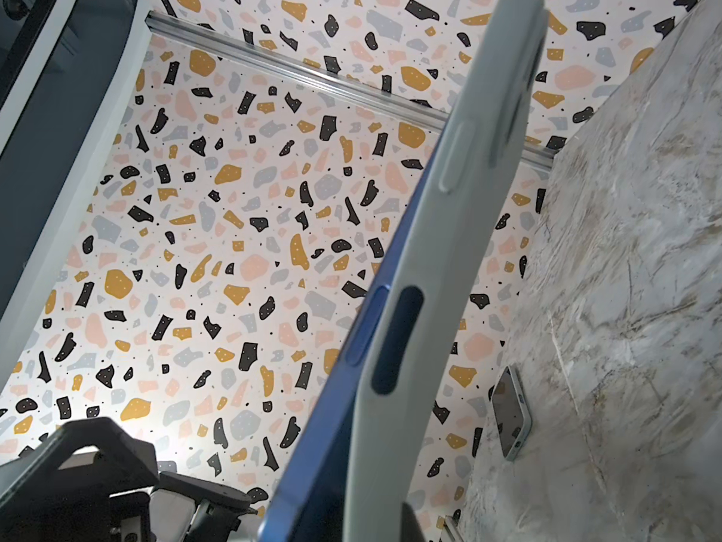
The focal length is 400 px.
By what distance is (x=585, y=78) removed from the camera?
27.22 inches

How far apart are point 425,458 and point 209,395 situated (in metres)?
0.454

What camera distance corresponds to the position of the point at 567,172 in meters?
0.740

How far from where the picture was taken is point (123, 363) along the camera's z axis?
84.2 centimetres

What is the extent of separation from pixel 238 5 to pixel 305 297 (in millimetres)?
572

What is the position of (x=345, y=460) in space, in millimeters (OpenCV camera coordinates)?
(-3, 37, 81)

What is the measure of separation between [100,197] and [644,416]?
1058 mm

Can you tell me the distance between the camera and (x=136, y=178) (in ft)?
3.066

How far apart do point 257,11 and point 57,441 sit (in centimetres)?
89.8

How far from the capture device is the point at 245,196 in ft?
3.000

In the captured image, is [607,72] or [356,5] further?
[356,5]

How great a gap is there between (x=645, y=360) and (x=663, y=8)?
472 mm

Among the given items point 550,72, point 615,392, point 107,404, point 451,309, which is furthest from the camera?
point 107,404

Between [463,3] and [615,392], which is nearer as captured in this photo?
[615,392]

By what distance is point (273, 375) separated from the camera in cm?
82.8

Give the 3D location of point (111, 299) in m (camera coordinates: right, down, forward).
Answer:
(-0.536, 0.060, 0.876)

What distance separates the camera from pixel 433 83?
0.835 meters

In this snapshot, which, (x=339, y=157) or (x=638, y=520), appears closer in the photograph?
(x=638, y=520)

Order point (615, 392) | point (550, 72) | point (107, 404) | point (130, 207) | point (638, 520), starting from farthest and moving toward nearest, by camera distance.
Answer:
point (130, 207) > point (107, 404) > point (550, 72) > point (615, 392) > point (638, 520)

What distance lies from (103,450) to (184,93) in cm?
97.3

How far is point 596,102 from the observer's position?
72.4cm

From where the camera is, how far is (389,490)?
71mm

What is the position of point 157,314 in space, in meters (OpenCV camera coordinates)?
(-0.434, 0.090, 0.865)
